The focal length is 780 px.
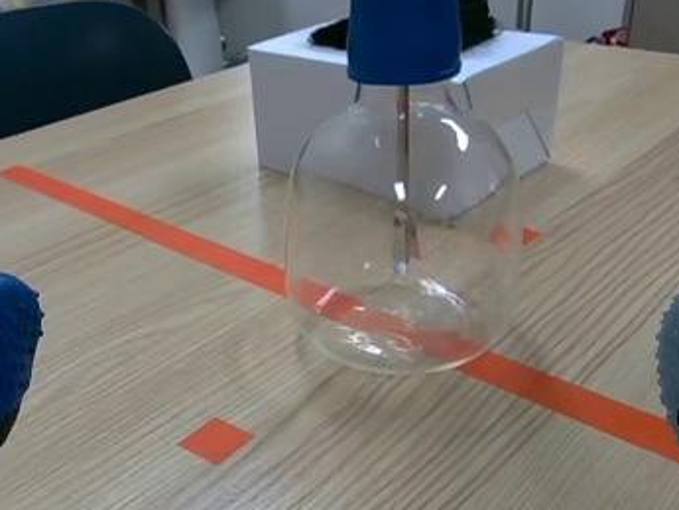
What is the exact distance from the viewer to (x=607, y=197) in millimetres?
460

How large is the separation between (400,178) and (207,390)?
111 millimetres

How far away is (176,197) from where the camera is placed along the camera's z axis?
18.55 inches

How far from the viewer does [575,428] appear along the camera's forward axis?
10.88 inches

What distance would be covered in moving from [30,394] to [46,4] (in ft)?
1.64

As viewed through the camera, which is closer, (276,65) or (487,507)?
(487,507)

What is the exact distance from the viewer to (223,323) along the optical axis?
1.116 ft

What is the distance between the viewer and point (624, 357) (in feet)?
1.03

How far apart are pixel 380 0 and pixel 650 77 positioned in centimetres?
49.9

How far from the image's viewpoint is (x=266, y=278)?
0.38 meters

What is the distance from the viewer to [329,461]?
0.26m

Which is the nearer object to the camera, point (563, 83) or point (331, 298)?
point (331, 298)

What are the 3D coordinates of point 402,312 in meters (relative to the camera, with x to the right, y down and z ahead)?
(0.021, 0.020, 0.271)

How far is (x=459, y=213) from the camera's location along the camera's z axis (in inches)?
10.33

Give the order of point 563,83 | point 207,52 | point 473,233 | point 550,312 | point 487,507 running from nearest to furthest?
point 487,507, point 473,233, point 550,312, point 563,83, point 207,52

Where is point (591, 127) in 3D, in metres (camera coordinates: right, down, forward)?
(0.177, -0.089, 0.574)

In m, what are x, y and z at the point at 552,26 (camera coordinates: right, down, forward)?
(0.708, -0.763, 2.736)

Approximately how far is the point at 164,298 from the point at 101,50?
0.42m

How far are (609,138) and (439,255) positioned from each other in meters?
0.33

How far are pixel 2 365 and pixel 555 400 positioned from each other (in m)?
0.23

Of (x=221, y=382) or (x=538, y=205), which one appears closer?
(x=221, y=382)

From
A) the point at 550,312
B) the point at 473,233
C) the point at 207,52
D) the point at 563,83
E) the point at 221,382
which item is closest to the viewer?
the point at 473,233

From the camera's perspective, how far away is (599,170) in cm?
49.8
